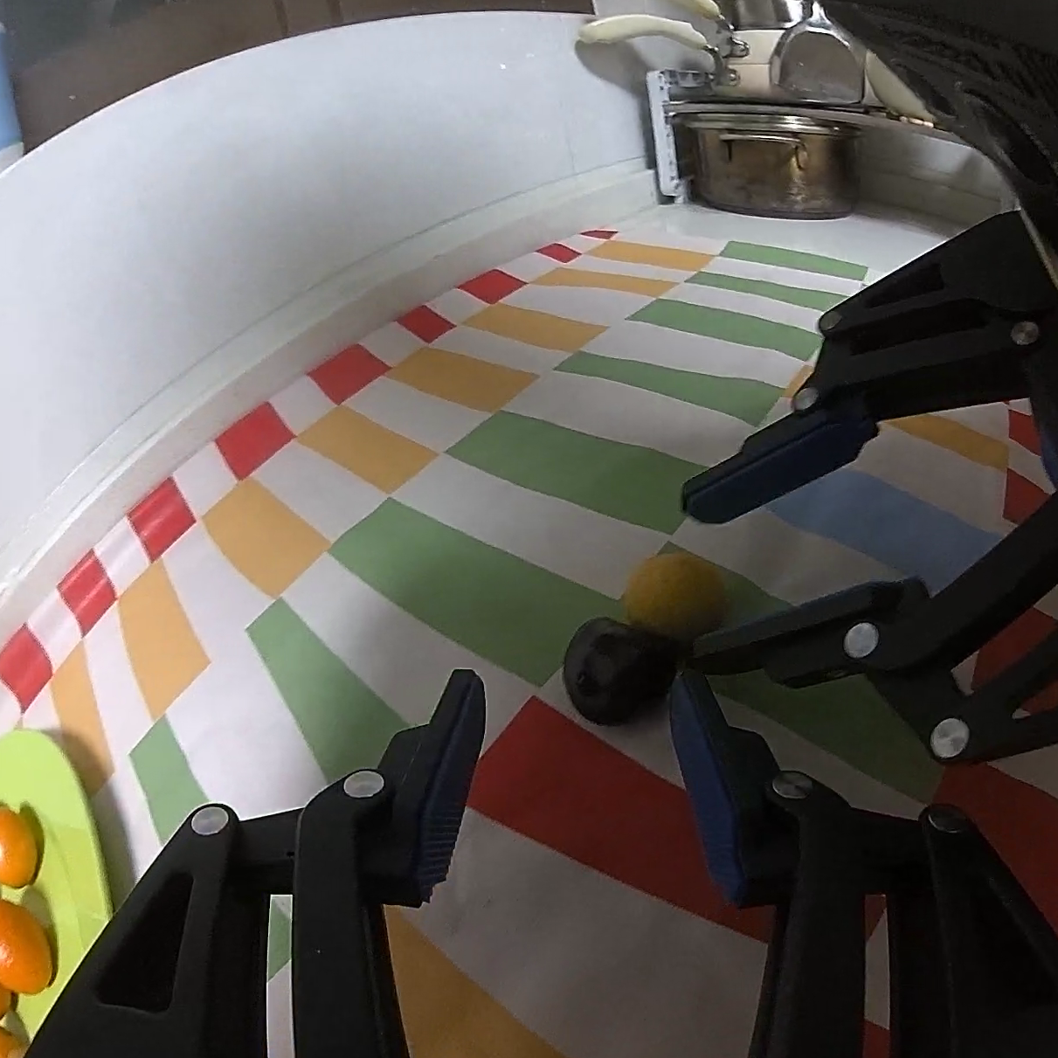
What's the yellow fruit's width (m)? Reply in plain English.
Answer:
About 0.030 m, judging by the image.
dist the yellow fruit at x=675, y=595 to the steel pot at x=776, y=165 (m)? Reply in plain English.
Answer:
Roughly 0.504 m in a straight line.
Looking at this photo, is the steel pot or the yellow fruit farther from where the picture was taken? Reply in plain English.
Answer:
It would be the steel pot.
